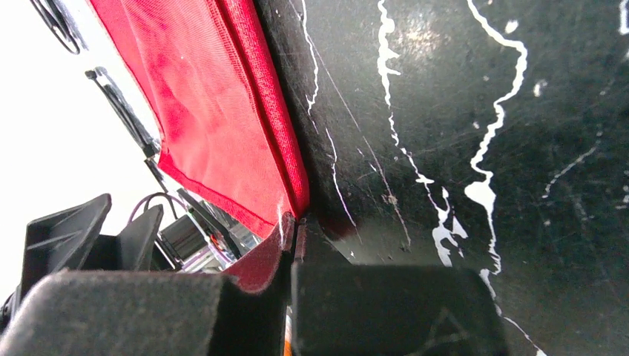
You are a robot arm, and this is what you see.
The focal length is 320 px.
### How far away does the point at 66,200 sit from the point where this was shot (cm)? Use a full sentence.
The scene depth at the point at 66,200 is 61.9 centimetres.

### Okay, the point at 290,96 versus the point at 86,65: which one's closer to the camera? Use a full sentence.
Weighing the point at 290,96 against the point at 86,65 for camera distance, the nearer is the point at 290,96.

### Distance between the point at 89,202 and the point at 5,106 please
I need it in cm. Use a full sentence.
Measured point to point, the point at 89,202 and the point at 5,106 are 43.9 centimetres apart.

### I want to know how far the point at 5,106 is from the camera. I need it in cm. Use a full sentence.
The camera sees the point at 5,106 at a depth of 53.4 centimetres.

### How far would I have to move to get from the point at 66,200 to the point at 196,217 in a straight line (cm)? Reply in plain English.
Straight-line distance, the point at 66,200 to the point at 196,217: 33.5 centimetres.

